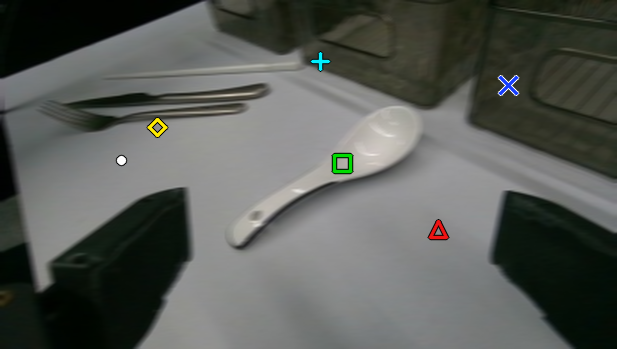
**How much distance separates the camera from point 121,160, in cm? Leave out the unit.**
25.8

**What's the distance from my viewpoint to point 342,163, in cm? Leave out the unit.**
20.0

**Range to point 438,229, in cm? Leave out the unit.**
16.3

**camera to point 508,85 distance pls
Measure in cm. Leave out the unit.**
18.1

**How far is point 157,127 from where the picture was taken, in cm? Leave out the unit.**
28.3

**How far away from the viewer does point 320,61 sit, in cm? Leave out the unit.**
29.4

